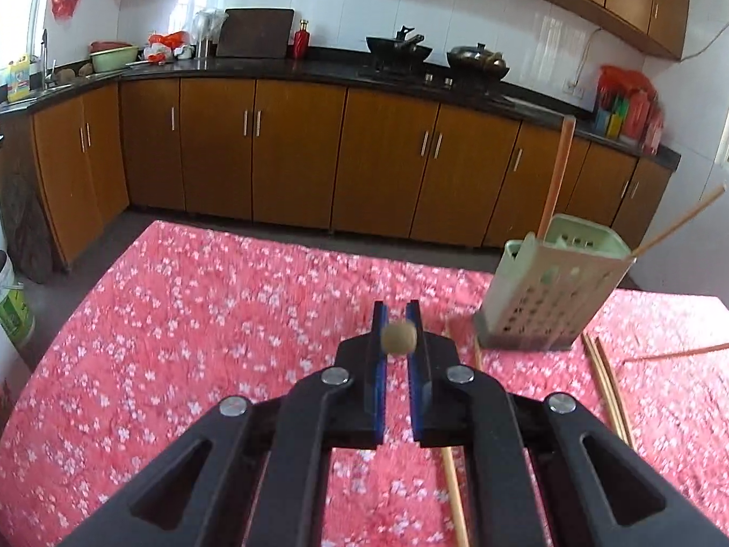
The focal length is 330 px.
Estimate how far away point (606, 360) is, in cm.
33.4
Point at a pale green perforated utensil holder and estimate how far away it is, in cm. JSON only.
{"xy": [553, 288], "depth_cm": 29.1}
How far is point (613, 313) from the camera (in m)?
0.429
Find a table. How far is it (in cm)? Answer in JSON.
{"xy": [182, 310], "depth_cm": 28.8}
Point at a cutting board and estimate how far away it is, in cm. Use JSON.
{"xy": [254, 33], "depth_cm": 144.8}
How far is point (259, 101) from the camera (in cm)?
119.6
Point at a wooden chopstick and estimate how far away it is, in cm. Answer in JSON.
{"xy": [397, 337], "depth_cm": 9.1}
